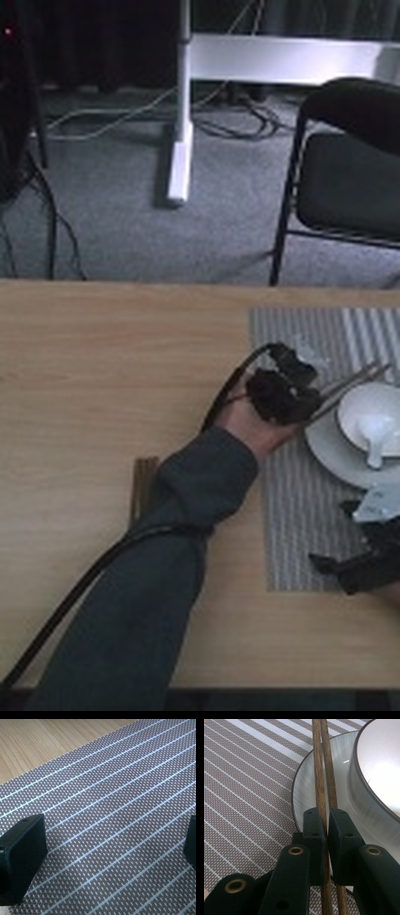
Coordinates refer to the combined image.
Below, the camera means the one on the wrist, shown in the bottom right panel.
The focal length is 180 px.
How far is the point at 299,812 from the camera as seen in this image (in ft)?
0.460

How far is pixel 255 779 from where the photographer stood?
0.192 m

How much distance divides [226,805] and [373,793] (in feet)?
0.456

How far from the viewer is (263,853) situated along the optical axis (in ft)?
0.504

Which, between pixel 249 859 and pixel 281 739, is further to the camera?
pixel 281 739

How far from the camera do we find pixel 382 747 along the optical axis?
0.140m

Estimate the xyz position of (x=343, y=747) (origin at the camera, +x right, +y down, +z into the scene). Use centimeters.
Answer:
(4.4, -7.5, 18.8)

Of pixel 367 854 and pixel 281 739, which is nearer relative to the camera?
pixel 367 854

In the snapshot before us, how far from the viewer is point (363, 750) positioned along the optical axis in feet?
0.422

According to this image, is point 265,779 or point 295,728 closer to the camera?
point 265,779

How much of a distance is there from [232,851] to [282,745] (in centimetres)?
13.9

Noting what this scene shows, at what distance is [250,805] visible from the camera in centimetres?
17.6

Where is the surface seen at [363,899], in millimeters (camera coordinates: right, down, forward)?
(24, 32, 68)

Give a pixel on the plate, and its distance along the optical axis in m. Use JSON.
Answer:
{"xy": [304, 788], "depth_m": 0.160}

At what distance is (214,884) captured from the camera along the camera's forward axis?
0.141 metres

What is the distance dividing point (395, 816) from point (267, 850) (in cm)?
10.6

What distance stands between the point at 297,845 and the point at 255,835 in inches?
3.71

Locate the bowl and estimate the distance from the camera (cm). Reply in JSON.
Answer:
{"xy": [396, 764], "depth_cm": 14.8}

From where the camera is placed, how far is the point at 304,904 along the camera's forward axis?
4.8 cm
